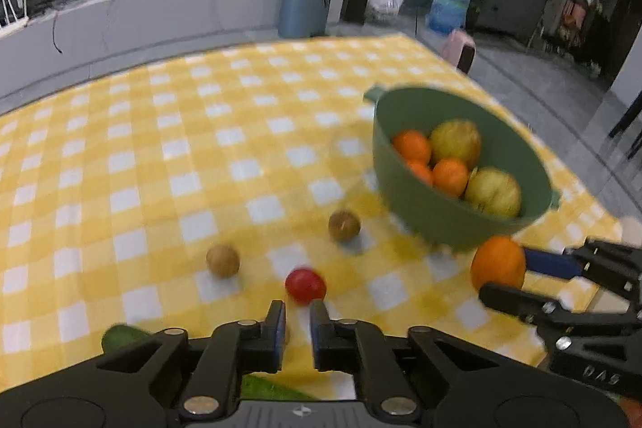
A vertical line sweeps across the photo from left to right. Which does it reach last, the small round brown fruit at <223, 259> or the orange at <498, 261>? the orange
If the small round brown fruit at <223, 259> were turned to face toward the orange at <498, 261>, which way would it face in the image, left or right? right
